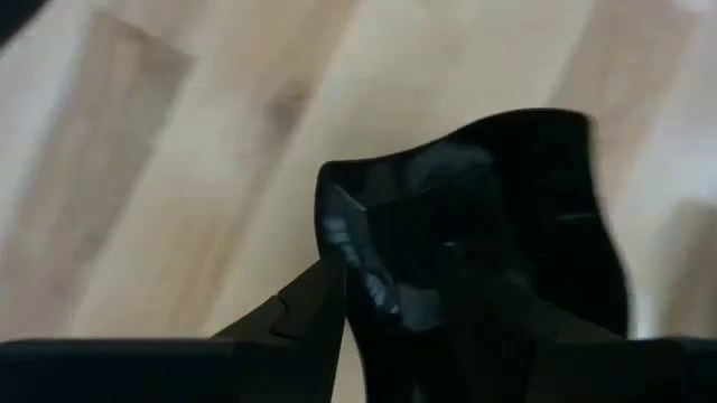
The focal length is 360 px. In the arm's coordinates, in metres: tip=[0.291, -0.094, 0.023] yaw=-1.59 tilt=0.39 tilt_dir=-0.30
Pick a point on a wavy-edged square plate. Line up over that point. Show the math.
Wavy-edged square plate: pixel (492, 224)
Spot straight below the gripper: (394, 268)
Error right in the image ≈ 0.035 m
Error up in the image ≈ 0.013 m
Image right, in the arm's axes = (cos(yaw), sin(yaw)) = (cos(-1.59), sin(-1.59)) = (-0.019, -1.000)
Image up, in the arm's axes = (-sin(yaw), cos(yaw)) = (1.000, -0.019)
Move = error right · image right + error up · image up = 0.035 · (-0.019, -1.000) + 0.013 · (1.000, -0.019) = (0.012, -0.035) m
New position = tip + move = (0.291, -0.094) + (0.012, -0.035) = (0.303, -0.129) m
Length of the move = √(0.012² + (-0.035)²) = 0.037 m
Lined up already (within 0.02 m)? 0.037 ≥ 0.02, so no
